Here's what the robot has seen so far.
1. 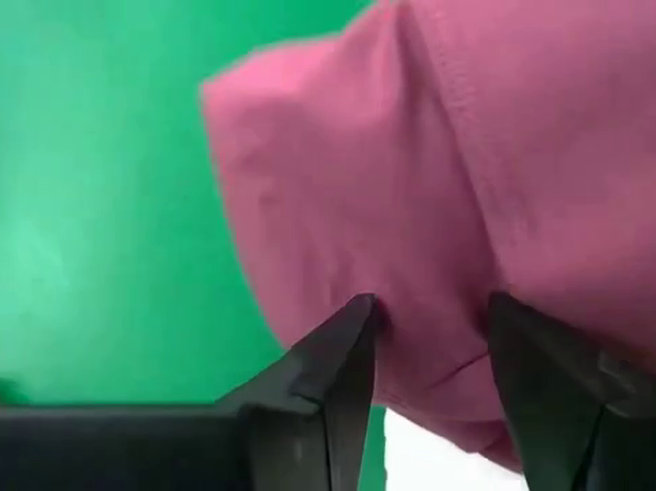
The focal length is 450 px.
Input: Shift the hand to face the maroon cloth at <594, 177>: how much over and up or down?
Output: right 0.034 m, up 0.036 m
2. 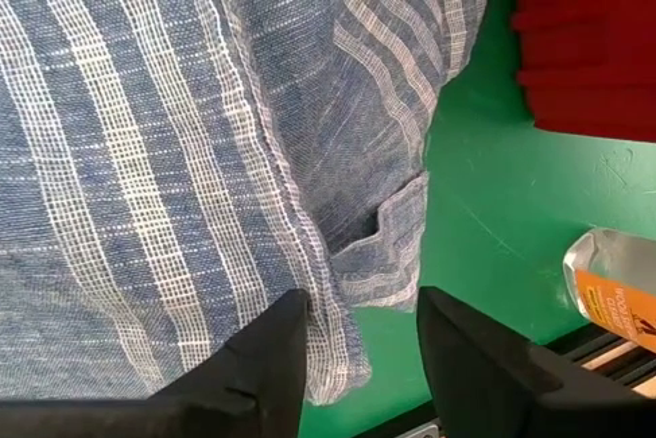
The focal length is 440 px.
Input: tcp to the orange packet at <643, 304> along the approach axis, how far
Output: approx. 0.160 m
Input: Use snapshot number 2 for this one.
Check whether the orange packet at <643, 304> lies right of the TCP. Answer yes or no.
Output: yes
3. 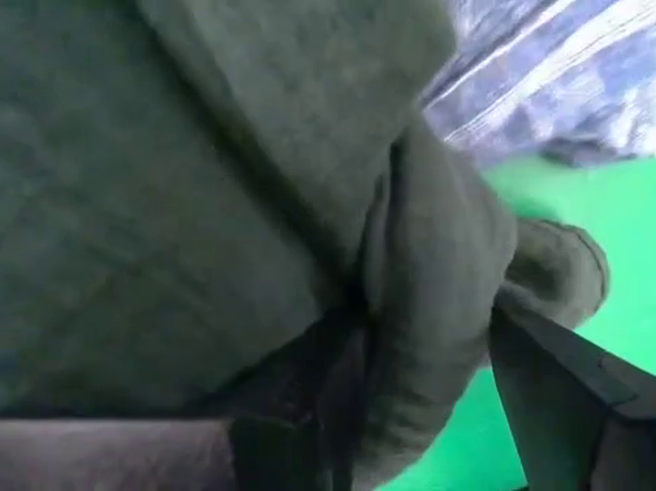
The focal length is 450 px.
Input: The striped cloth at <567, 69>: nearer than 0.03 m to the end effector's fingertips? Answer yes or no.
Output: no
